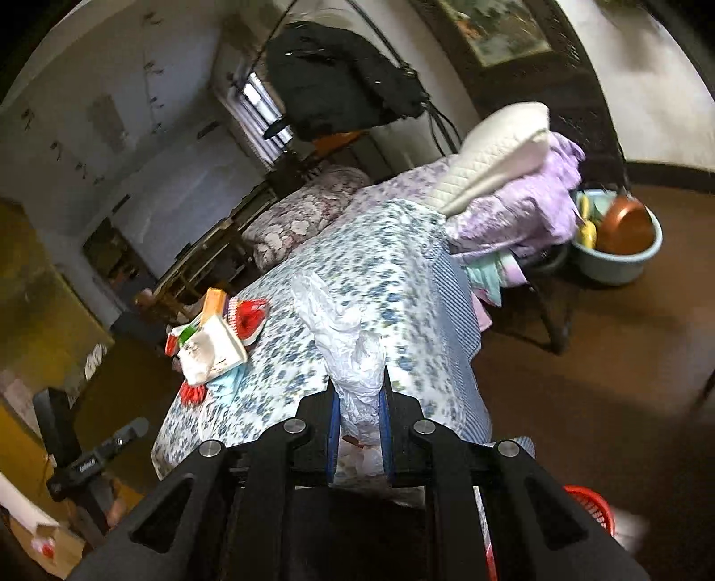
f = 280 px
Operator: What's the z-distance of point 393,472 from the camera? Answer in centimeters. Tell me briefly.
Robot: The z-distance from the camera to point 393,472 is 6.4 cm.
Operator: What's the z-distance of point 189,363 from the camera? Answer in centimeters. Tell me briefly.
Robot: The z-distance from the camera to point 189,363 is 29.9 cm.
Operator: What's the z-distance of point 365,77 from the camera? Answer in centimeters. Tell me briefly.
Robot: The z-distance from the camera to point 365,77 is 88.3 cm.
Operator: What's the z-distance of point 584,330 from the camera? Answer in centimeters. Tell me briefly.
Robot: The z-distance from the camera to point 584,330 is 55.9 cm.
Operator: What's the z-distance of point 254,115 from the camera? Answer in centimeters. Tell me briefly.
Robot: The z-distance from the camera to point 254,115 is 258.1 cm.
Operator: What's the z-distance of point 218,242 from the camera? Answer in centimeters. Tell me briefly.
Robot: The z-distance from the camera to point 218,242 is 194.3 cm.
